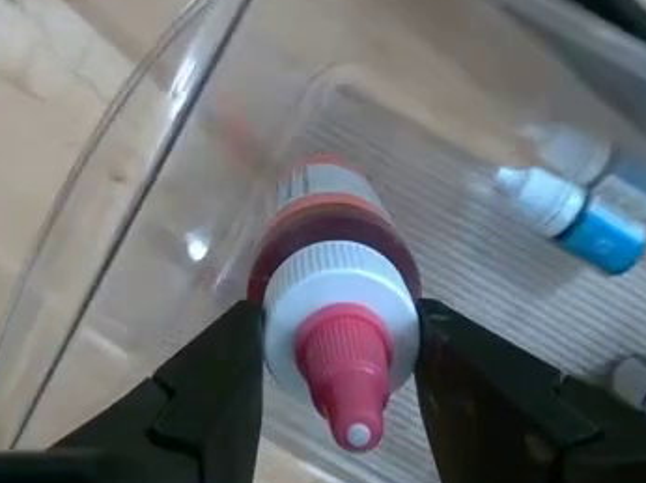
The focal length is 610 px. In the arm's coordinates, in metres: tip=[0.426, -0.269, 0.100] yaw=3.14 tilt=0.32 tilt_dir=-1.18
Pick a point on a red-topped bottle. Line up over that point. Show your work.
Red-topped bottle: at (329, 303)
Going straight down, the gripper lands at: (339, 322)
Gap right in the image ~ -0.001 m
Gap up in the image ~ 0.006 m
Image right, in the arm's axes = (cos(yaw), sin(yaw)) = (cos(3.14), sin(3.14)) = (-1.000, 0.002)
Image up, in the arm's axes = (-sin(yaw), cos(yaw)) = (-0.002, -1.000)
Move = gap right * image right + gap up * image up = -0.001 * (-1.000, 0.002) + 0.006 * (-0.002, -1.000) = (0.001, -0.006) m
Goal = tip + move = (0.426, -0.269) + (0.001, -0.006) = (0.427, -0.275) m
Distance to move = sqrt(0.001**2 + (-0.006)**2) = 0.006 m
Lined up already (within 0.02 m)? 0.006 < 0.02, so yes
